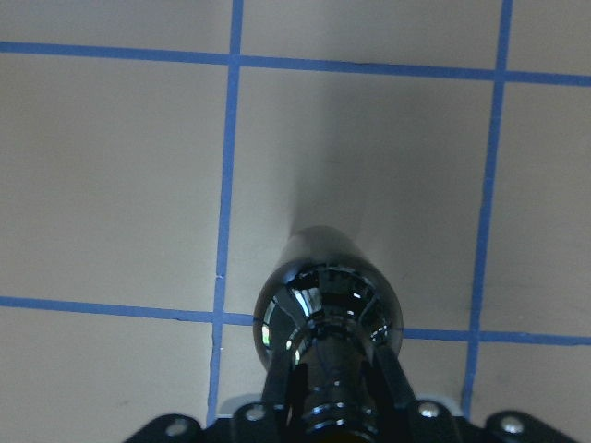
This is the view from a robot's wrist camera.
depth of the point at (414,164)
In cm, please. I'd estimate 40.3 cm.
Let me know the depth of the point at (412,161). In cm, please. It's roughly 40.3 cm from the lens.
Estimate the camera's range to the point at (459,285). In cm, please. The camera is 41.1 cm from the point at (459,285).
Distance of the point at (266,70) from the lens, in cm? About 39.8 cm.
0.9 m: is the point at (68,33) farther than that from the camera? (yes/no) No.
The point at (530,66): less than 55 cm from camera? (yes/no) Yes.
